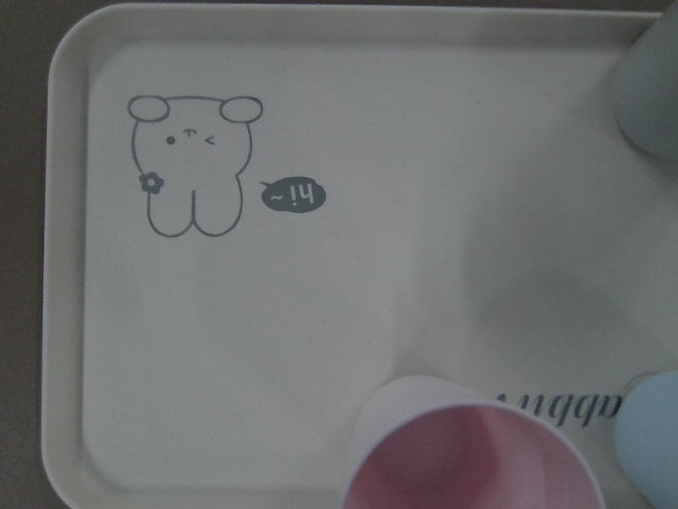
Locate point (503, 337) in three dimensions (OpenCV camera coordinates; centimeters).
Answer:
(7.4, 3.6, 22.2)

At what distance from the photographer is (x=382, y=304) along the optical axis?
0.728ft

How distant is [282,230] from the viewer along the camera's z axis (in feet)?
0.729

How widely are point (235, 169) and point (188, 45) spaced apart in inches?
2.37

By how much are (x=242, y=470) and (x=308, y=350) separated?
6.1 centimetres

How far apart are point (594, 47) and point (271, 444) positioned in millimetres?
231

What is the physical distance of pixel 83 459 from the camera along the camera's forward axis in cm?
21.7

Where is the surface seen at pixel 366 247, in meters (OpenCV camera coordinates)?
(0.012, -0.004, 0.222)

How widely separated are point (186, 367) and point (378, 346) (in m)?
0.086

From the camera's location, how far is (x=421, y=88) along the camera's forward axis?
22.3cm

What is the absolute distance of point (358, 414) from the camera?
0.723 ft

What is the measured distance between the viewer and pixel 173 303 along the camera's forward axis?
0.221 m

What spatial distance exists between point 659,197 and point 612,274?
0.041 metres

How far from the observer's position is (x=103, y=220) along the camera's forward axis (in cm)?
22.2

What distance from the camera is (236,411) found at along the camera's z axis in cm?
22.0

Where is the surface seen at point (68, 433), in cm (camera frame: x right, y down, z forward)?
(-11.9, 7.7, 21.6)

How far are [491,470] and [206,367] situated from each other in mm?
130

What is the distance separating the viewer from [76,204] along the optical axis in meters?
0.220
